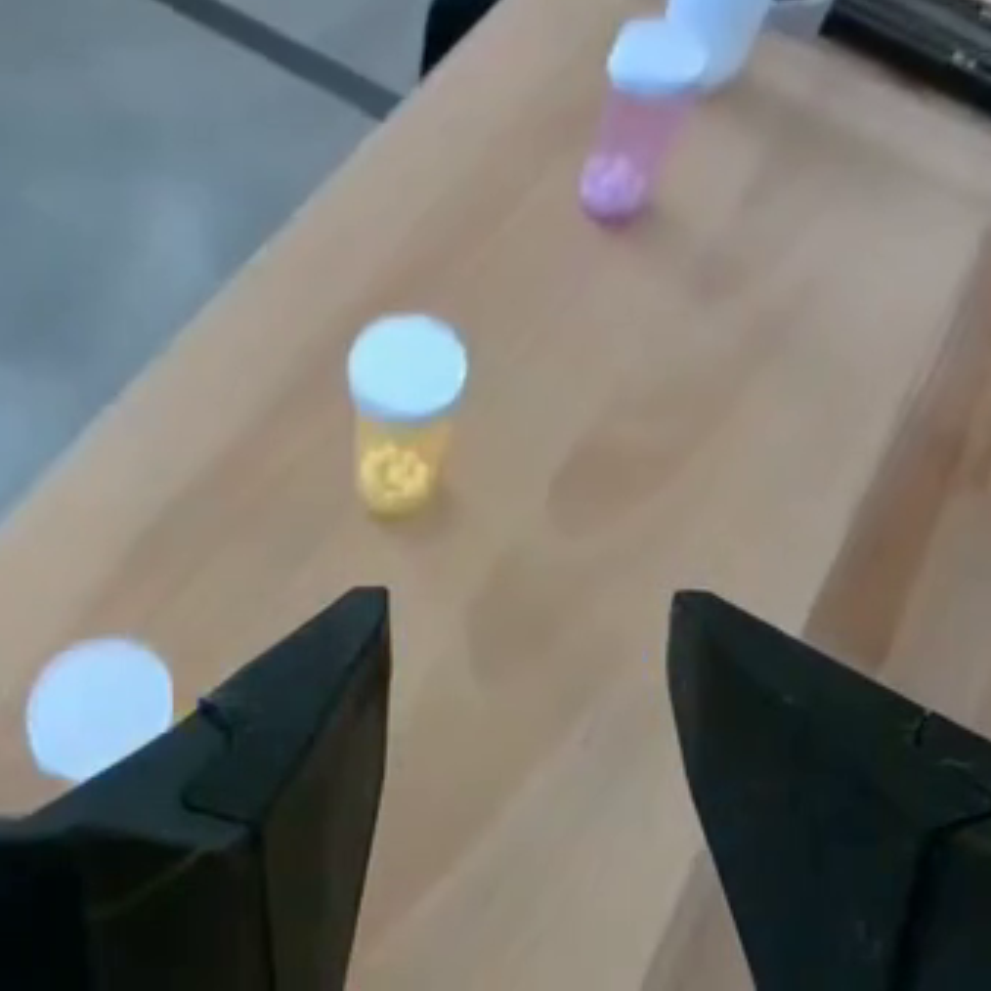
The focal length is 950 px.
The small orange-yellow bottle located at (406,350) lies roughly 5 inches from the fingertips.
